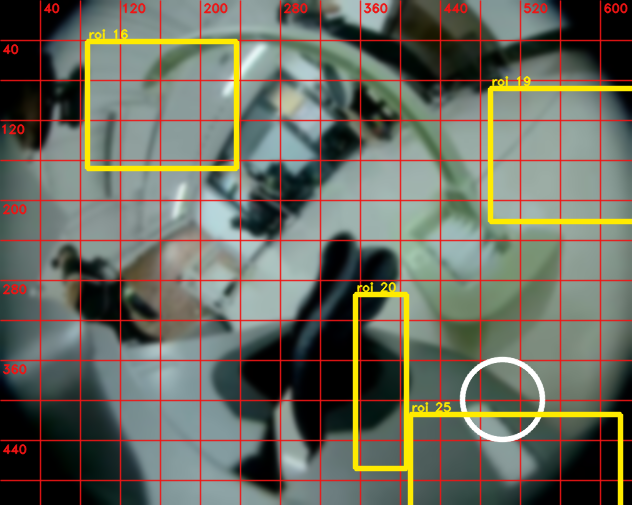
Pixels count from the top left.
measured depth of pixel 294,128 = 2.68 meters.
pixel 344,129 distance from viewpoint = 2.57 meters.
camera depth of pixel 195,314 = 2.68 meters.
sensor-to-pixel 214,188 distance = 3.55 meters.
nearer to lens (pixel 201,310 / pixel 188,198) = Pixel 201,310.
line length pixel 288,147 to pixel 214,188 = 2.38 meters.
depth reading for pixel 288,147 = 2.94 meters.
